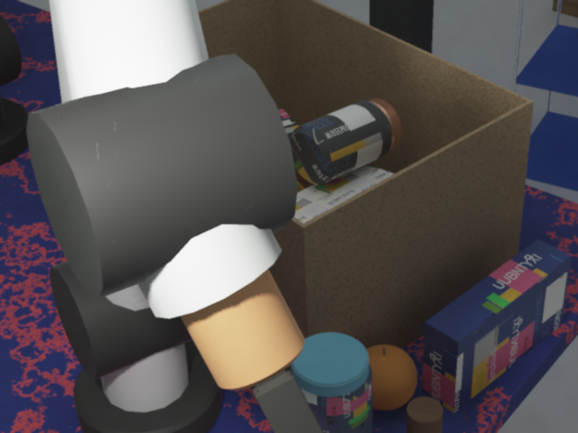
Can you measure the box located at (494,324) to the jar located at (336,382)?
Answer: 8.7 inches.
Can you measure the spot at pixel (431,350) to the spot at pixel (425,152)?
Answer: 11.3 inches.
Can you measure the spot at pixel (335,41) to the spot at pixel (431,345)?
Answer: 16.6 inches.
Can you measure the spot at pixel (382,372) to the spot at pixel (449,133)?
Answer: 12.0 inches.
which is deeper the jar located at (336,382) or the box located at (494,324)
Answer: The box.
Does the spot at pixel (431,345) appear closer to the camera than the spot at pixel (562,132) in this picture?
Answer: Yes.
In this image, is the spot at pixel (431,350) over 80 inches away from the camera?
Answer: No.
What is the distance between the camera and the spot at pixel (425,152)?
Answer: 48.9 inches.
